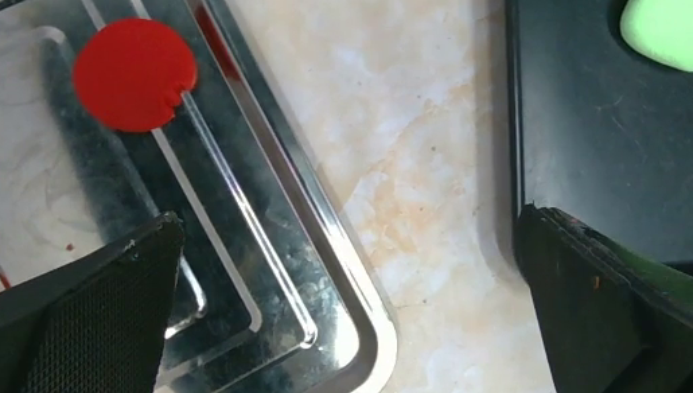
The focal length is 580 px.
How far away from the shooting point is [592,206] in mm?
351

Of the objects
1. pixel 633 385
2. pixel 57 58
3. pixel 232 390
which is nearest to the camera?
pixel 633 385

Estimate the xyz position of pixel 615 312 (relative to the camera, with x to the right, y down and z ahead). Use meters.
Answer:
(0.046, 0.020, 0.099)

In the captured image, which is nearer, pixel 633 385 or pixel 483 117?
pixel 633 385

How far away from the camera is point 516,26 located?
314 millimetres

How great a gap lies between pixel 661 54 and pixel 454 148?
0.445 feet

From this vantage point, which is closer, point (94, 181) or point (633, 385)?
point (633, 385)

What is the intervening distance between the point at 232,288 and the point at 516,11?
221mm

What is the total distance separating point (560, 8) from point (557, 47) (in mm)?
24

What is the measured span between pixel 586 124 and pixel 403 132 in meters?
0.113

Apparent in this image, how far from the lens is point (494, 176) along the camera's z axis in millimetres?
342

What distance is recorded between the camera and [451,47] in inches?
13.10

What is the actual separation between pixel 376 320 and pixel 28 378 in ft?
0.862

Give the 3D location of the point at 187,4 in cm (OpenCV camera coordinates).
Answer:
(-8.7, -10.5, 31.2)

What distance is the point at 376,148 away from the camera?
33.3 centimetres

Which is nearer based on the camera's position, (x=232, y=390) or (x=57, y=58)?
(x=57, y=58)

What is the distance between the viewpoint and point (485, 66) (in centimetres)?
33.6

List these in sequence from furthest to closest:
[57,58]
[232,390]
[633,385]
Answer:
[232,390]
[57,58]
[633,385]

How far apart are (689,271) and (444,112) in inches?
7.19

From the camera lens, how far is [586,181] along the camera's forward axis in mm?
349

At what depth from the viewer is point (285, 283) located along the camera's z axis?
1.089 feet

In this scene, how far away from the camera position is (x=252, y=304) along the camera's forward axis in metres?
0.331

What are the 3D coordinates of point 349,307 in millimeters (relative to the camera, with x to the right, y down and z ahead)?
(2, 62, 336)
